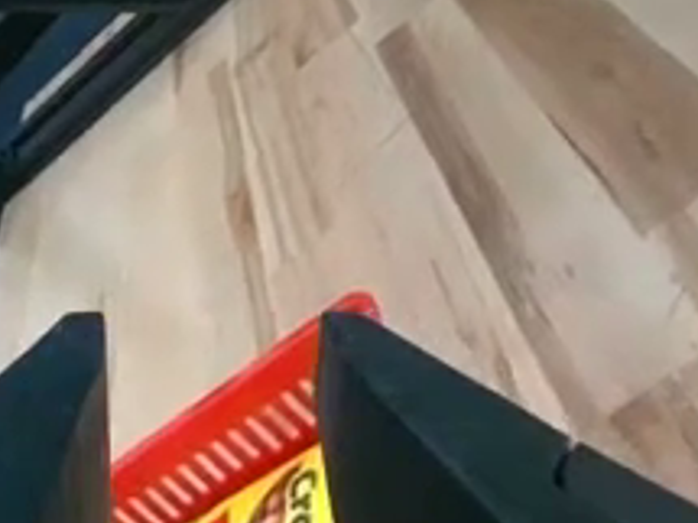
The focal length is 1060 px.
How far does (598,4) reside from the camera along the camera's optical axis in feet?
1.396

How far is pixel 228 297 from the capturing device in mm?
472

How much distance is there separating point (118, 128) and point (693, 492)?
534mm

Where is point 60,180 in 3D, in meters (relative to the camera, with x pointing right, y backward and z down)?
(-0.208, -0.738, -0.058)

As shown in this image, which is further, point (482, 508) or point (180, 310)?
point (180, 310)

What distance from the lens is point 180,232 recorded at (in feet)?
1.809

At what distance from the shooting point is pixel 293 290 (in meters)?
0.439

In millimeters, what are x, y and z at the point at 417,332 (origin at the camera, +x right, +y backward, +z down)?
(21, -374, 24)

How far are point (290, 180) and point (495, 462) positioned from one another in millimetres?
430

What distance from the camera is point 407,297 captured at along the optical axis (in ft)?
1.273

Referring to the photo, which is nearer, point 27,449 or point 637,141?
point 27,449

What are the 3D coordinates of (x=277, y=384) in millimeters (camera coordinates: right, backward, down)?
(-22, -313, 35)

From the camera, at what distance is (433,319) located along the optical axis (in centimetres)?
37.1

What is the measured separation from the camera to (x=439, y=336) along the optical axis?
36.4 centimetres

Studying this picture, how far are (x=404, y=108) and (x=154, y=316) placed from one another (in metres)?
0.153

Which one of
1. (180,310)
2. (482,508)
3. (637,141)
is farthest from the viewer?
(180,310)

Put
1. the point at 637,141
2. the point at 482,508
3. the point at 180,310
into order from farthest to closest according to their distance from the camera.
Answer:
the point at 180,310
the point at 637,141
the point at 482,508

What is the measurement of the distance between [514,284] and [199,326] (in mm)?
166

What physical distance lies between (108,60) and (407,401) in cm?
76.5

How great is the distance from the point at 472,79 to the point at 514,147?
60mm

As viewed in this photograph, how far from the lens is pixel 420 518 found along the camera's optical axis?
8.3 centimetres

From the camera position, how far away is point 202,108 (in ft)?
2.097

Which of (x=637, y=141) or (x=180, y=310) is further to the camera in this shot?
(x=180, y=310)
